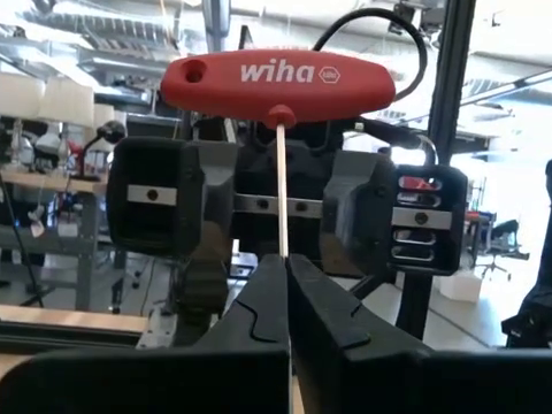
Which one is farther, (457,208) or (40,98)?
(40,98)

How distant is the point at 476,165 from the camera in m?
4.774

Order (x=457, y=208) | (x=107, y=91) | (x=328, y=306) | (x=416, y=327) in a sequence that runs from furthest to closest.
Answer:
1. (x=107, y=91)
2. (x=416, y=327)
3. (x=457, y=208)
4. (x=328, y=306)

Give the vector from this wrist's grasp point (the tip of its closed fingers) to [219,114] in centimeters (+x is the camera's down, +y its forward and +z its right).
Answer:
(-5.0, 1.2, -2.4)

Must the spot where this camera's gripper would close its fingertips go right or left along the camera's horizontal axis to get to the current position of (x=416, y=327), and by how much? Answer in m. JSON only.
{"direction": "right", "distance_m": 0.227}

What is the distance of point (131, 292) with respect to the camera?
9.527 ft

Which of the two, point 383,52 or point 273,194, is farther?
point 383,52

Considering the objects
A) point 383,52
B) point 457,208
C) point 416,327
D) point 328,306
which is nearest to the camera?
point 328,306

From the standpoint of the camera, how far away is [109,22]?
12.719ft

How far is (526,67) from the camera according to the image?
160.90 inches

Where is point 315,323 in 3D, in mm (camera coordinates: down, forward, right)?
(23, 73, 8)

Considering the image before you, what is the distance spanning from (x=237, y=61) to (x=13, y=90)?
2.164m

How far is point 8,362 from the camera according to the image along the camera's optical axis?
0.518 m

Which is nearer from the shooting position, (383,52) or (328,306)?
(328,306)

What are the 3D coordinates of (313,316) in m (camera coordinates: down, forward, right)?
(0.022, 0.075, 0.007)

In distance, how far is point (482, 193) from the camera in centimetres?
474.4

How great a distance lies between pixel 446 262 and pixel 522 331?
634 mm

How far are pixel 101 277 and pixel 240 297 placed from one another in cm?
238.2

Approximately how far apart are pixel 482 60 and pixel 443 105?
4303 mm

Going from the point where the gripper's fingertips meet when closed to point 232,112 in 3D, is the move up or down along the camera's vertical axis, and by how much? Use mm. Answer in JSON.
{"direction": "up", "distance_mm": 51}

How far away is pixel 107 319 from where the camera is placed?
691 millimetres

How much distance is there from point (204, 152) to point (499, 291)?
16.250 ft

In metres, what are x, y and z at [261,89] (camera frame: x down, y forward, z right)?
(-0.037, 0.116, -0.005)

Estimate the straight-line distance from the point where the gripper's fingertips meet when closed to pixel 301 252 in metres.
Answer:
0.094

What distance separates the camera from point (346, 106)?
0.393 feet

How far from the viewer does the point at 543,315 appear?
665 mm

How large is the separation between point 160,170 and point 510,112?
5.527m
